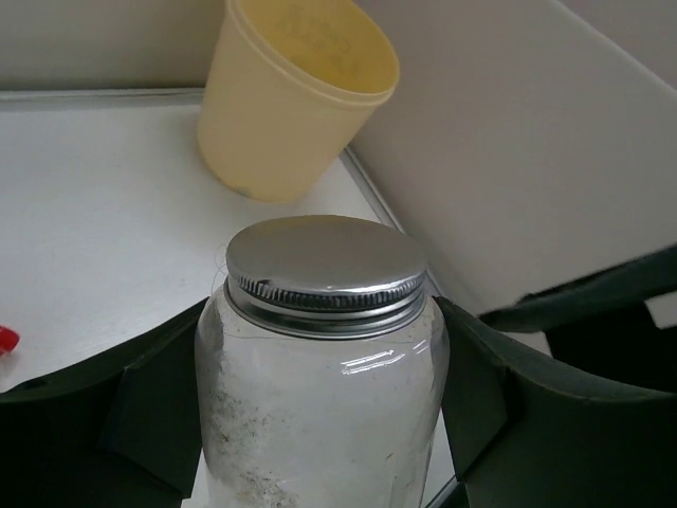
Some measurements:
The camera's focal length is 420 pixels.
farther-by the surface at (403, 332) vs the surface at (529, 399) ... 32mm
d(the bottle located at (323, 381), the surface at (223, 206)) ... 554mm
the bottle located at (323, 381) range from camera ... 92mm
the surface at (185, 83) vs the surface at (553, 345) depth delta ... 489mm
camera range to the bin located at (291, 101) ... 475mm
